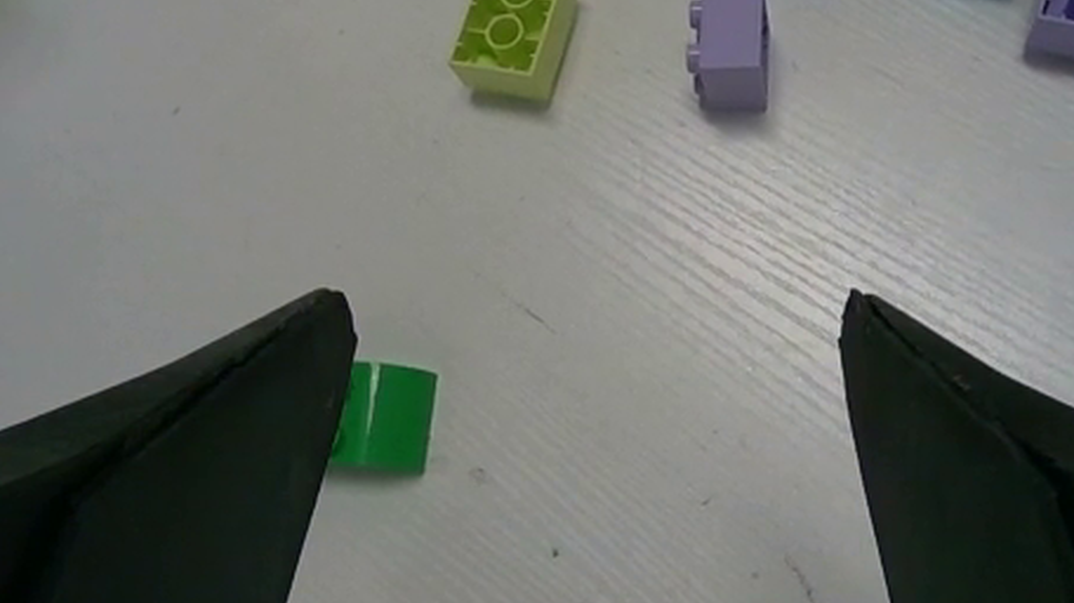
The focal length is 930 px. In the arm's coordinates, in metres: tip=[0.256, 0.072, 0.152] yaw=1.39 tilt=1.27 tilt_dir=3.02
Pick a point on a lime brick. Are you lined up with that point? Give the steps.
Lime brick: at (514, 20)
Where the gripper would land if lowered vertically: (698, 435)
Gap right in the picture ≈ -0.057 m
Gap up in the picture ≈ 0.136 m
Picture right, in the arm's axes = (cos(yaw), sin(yaw)) = (cos(1.39), sin(1.39)) = (0.180, 0.984)
Picture up, in the arm's axes = (-sin(yaw), cos(yaw)) = (-0.984, 0.180)
Move = gap right × picture right + gap up × picture up = -0.057 × (0.180, 0.984) + 0.136 × (-0.984, 0.180) = (-0.144, -0.032) m
Target = tip + move = (0.256, 0.072) + (-0.144, -0.032) = (0.112, 0.040) m
Length of the move = √((-0.144)² + (-0.032)²) = 0.148 m
Lined up (within 0.02 m)? 0.148 ≥ 0.02, so no
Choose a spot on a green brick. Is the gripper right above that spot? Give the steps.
Green brick: at (389, 415)
Where the gripper would land if lowered vertically: (698, 435)
Gap right in the picture ≈ -0.095 m
Gap up in the picture ≈ 0.006 m
Picture right, in the arm's axes = (cos(yaw), sin(yaw)) = (cos(1.39), sin(1.39)) = (0.180, 0.984)
Picture up, in the arm's axes = (-sin(yaw), cos(yaw)) = (-0.984, 0.180)
Move = gap right × picture right + gap up × picture up = -0.095 × (0.180, 0.984) + 0.006 × (-0.984, 0.180) = (-0.023, -0.092) m
Target = tip + move = (0.256, 0.072) + (-0.023, -0.092) = (0.233, -0.020) m
Length of the move = √((-0.023)² + (-0.092)²) = 0.095 m
Lined up (within 0.02 m)? 0.095 ≥ 0.02, so no
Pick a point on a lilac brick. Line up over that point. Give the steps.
Lilac brick: at (731, 43)
Where the gripper would land if lowered vertically: (698, 435)
Gap right in the picture ≈ 0.017 m
Gap up in the picture ≈ 0.114 m
Picture right, in the arm's axes = (cos(yaw), sin(yaw)) = (cos(1.39), sin(1.39)) = (0.180, 0.984)
Picture up, in the arm's axes = (-sin(yaw), cos(yaw)) = (-0.984, 0.180)
Move = gap right × picture right + gap up × picture up = 0.017 × (0.180, 0.984) + 0.114 × (-0.984, 0.180) = (-0.109, 0.037) m
Target = tip + move = (0.256, 0.072) + (-0.109, 0.037) = (0.147, 0.109) m
Length of the move = √((-0.109)² + 0.037²) = 0.115 m
Lined up before the move (within 0.02 m)? 0.115 ≥ 0.02, so no
